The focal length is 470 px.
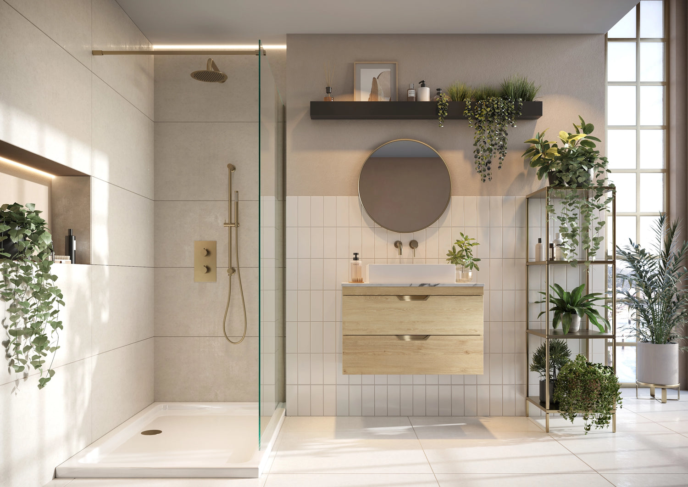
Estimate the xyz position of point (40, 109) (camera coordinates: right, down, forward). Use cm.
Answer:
(-139, -61, 215)

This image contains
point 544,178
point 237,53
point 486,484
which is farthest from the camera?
point 544,178

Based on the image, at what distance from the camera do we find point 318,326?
3328mm

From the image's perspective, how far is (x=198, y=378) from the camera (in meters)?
3.15

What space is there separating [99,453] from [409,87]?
2.93 m

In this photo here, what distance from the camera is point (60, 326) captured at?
217 cm

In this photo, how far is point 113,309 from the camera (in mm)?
2783

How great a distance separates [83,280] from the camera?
2512mm

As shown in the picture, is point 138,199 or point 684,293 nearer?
point 138,199

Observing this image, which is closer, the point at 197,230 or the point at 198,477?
the point at 198,477

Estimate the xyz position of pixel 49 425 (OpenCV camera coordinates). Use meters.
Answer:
(-1.37, 0.85, 2.20)

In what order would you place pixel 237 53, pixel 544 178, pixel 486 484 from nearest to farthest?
pixel 486 484 → pixel 237 53 → pixel 544 178

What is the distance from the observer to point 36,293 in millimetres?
2021

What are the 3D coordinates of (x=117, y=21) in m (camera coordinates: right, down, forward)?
(-1.42, -1.38, 2.95)

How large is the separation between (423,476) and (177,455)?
131cm

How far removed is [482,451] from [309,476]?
1.00 metres

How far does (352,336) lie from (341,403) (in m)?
0.73

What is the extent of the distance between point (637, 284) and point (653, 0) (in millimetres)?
2450

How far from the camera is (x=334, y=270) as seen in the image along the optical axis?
3340mm

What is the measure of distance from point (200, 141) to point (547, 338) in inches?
101

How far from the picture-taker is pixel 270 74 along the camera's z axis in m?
2.70

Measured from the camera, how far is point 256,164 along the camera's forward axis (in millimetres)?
3023

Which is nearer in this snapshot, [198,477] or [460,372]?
[198,477]
